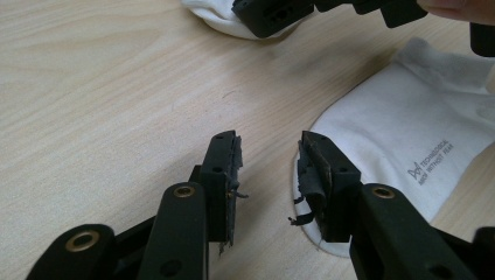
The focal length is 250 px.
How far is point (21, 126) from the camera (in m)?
0.113
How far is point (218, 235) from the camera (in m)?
0.074
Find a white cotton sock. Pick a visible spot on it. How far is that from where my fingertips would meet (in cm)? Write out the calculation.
Where the fingertips would meet: at (270, 154), depth: about 11.2 cm
White cotton sock: at (410, 125), depth: about 16.0 cm
Forward = object depth - fingertip depth = 16.0 - 11.2 = 4.8 cm
Right of the fingertips: about 9.4 cm
Down from the fingertips: about -1.6 cm
Distance = sqrt(forward^2 + right^2 + down^2) = sqrt(4.8^2 + 9.4^2 + (-1.6)^2) = 10.7 cm
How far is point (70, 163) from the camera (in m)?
0.110
